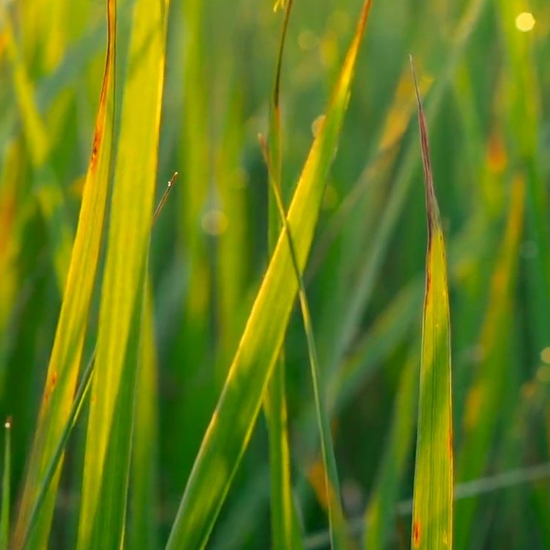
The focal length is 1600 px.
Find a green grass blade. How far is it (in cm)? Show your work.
Pixel: (433, 385)
Edge pixels: (412, 82), (433, 545)
Size in pixels = sqrt((433 - 412)^2 + (545 - 82)^2) = 463 px
True size: about 8.9 cm
Distance from the camera = focal length * true size / size in pixels = 1600 * 8.9 / 463 = 30.8 cm
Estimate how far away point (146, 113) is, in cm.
31.9
